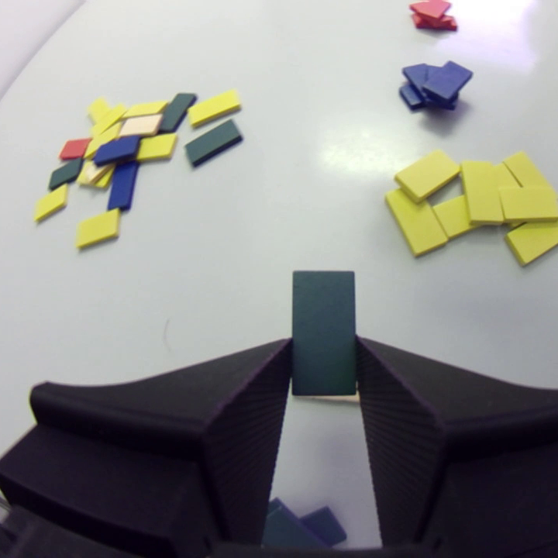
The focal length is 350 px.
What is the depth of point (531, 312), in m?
0.173
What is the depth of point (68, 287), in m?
0.215
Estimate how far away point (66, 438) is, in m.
0.042
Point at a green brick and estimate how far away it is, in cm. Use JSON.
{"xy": [324, 325], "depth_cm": 14.2}
